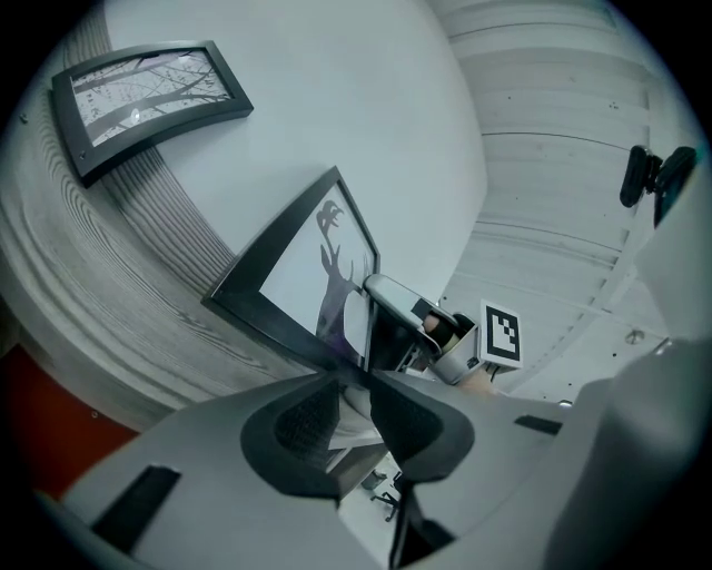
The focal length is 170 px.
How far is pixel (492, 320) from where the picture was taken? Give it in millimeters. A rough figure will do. 137
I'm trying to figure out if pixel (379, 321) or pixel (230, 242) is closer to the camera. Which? pixel (230, 242)
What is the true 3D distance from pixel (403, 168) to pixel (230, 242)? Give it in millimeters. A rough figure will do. 317
